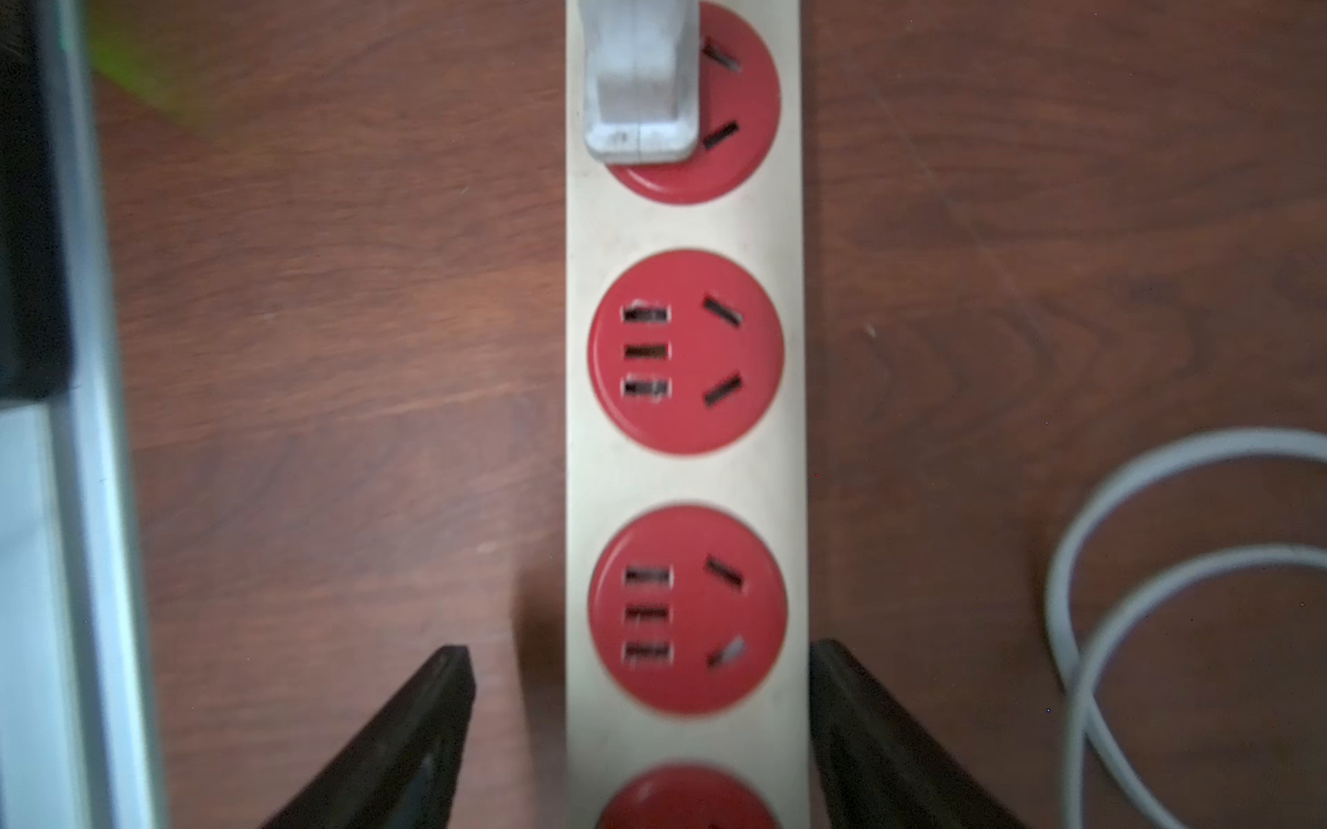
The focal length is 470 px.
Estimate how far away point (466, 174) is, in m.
0.114
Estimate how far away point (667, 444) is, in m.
0.086
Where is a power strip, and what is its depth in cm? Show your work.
Location: (744, 479)
Edge pixels: (566, 415), (804, 413)
Size in the image = √((804 - 566)² + (415 - 413)²) = 238 px
Real size ≈ 4.5 cm
Depth = focal length · real size / size in the image = 470 · 4.5 / 238 = 8.9 cm
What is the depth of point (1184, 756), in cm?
11.0
